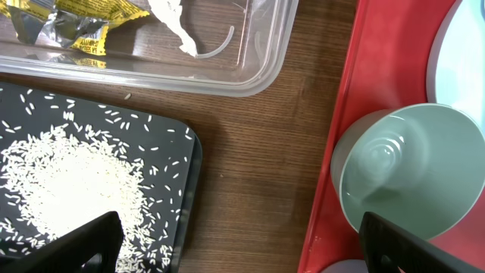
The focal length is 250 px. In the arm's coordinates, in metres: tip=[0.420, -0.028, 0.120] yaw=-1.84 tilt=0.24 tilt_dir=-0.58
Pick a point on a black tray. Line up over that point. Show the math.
Black tray: at (177, 143)
Going straight down, the gripper lands at: (231, 141)
Gap right in the image ≈ -0.048 m
Gap up in the image ≈ 0.000 m
Image right, in the arm's axes = (cos(yaw), sin(yaw)) = (cos(-1.84), sin(-1.84)) = (-0.266, -0.964)
Image up, in the arm's axes = (-sin(yaw), cos(yaw)) = (0.964, -0.266)
Move = gap right × image right + gap up × image up = -0.048 × (-0.266, -0.964) + 0.000 × (0.964, -0.266) = (0.013, 0.046) m
Target = tip + move = (0.420, -0.028) + (0.013, 0.046) = (0.433, 0.018) m
Length of the move = √(0.013² + 0.046²) = 0.048 m
Lined up before the move (within 0.02 m)? 0.048 ≥ 0.02, so no
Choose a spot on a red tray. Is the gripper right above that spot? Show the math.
Red tray: at (396, 25)
Going straight down, the gripper lands at: (231, 141)
Gap right in the image ≈ 0.140 m
Gap up in the image ≈ 0.101 m
Image right, in the arm's axes = (cos(yaw), sin(yaw)) = (cos(-1.84), sin(-1.84)) = (-0.266, -0.964)
Image up, in the arm's axes = (-sin(yaw), cos(yaw)) = (0.964, -0.266)
Move = gap right × image right + gap up × image up = 0.140 × (-0.266, -0.964) + 0.101 × (0.964, -0.266) = (0.060, -0.162) m
Target = tip + move = (0.420, -0.028) + (0.060, -0.162) = (0.480, -0.190) m
Length of the move = √(0.060² + (-0.162)²) = 0.173 m
Lined up (within 0.02 m)? 0.173 ≥ 0.02, so no
